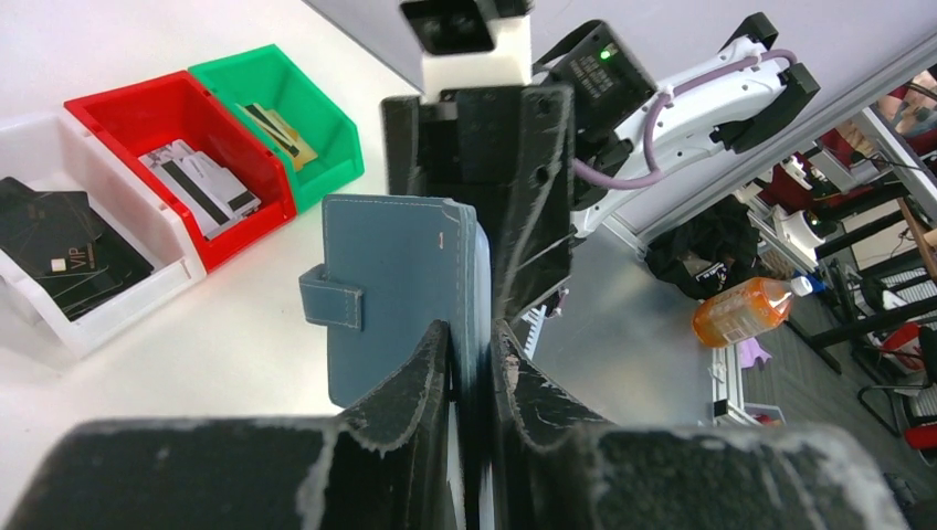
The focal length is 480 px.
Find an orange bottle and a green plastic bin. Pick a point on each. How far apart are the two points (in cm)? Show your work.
Orange bottle: at (746, 309), depth ≈ 84.0 cm
Green plastic bin: at (255, 76), depth ≈ 57.0 cm
Difference across the image ≈ 80.3 cm
Depth difference = 84.0 − 57.0 = 27.0 cm
Distance = √(difference across the image² + depth difference²) = √(80.3² + 27.0²) = 84.7 cm
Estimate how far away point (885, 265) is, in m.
3.880
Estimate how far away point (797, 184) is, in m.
1.310
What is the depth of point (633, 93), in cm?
28.7
